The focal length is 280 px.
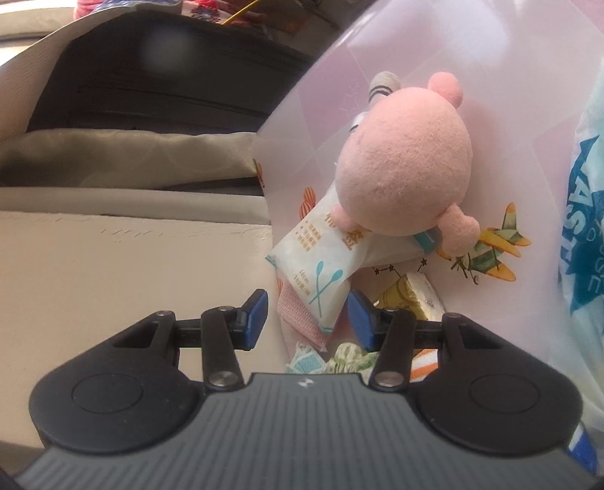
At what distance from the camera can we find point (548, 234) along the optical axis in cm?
12.5

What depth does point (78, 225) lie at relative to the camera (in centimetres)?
25.0

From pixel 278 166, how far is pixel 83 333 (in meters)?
0.331

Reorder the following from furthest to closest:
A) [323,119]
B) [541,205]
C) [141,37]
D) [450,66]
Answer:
[141,37] → [323,119] → [450,66] → [541,205]

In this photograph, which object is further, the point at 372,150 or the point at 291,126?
the point at 291,126

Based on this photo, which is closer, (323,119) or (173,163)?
(323,119)

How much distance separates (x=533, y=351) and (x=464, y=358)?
0.129 meters

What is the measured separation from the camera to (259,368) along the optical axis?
34.1 cm

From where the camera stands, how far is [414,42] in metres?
0.196

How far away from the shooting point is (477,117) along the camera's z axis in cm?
16.2

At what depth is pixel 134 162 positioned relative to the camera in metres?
0.307

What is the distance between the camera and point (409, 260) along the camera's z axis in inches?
8.56

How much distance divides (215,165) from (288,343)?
268 millimetres

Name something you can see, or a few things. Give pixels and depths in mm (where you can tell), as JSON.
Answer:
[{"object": "striped orange sock", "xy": [425, 366], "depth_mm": 163}, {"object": "pink plush toy", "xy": [404, 166], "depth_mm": 143}, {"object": "white cotton-swab packet", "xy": [317, 260], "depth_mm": 230}, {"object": "plastic bag", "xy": [581, 234]}, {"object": "yellow packet", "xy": [412, 294], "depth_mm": 183}, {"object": "green scrunchie", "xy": [349, 354], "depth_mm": 195}]

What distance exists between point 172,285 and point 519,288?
0.343m

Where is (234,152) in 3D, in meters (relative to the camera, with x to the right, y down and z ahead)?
(-0.109, -0.118, 0.398)

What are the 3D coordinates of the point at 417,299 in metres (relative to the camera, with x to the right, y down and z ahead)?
(0.074, 0.046, 0.177)

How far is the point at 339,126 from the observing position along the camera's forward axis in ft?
0.927
